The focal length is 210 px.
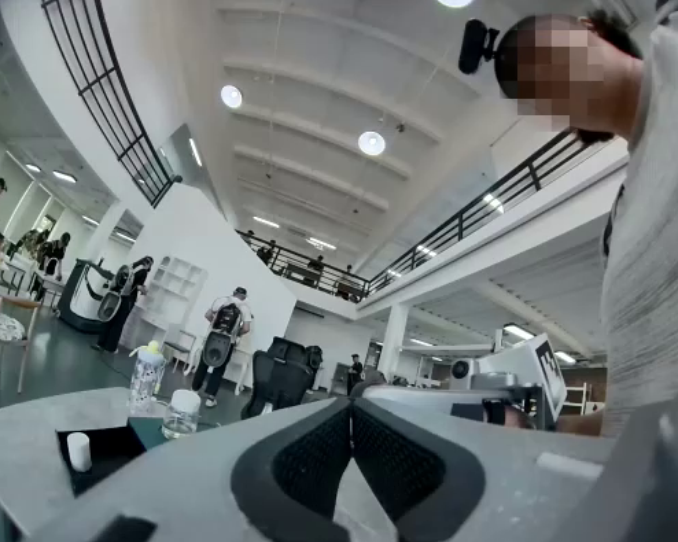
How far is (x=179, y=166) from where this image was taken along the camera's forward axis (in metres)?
4.432

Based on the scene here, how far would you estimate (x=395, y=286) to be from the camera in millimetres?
3984

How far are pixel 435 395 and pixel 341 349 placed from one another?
6.172 m

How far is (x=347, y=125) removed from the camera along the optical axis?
175.16 inches

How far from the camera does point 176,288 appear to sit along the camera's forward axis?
3.504 metres

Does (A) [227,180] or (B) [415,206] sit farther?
(A) [227,180]

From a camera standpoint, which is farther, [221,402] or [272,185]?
[272,185]

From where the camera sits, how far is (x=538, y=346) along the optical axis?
12.1cm

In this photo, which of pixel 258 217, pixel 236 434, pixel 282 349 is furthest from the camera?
pixel 258 217

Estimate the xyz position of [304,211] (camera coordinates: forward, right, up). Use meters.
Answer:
(7.181, -1.223, 2.076)

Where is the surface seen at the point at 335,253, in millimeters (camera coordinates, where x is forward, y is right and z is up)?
(7628, -128, 662)

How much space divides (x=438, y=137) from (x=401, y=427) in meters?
5.281

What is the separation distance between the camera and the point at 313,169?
229.36 inches

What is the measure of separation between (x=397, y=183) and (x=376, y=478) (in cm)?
598.5

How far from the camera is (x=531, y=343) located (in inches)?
4.82

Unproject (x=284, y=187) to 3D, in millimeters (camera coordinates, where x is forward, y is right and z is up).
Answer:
(6673, -1798, 2800)

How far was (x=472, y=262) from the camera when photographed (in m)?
2.174

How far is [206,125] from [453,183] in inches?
228.25

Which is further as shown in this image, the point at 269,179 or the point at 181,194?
the point at 269,179

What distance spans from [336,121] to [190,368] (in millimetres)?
5988

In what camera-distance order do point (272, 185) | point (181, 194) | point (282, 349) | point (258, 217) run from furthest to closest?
1. point (258, 217)
2. point (272, 185)
3. point (181, 194)
4. point (282, 349)

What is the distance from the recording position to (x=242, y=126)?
16.577 ft

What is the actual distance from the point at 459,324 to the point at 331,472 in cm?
536.3
